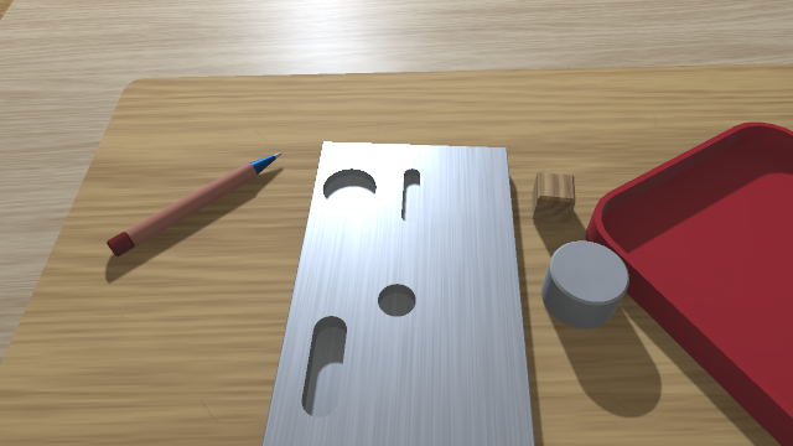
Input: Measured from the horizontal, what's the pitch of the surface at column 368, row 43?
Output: about 0°
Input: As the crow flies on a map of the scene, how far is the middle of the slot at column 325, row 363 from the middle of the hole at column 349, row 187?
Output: about 11 cm
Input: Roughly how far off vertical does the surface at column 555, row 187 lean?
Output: about 90°
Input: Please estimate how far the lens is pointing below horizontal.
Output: about 51°
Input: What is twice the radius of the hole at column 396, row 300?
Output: about 2 cm
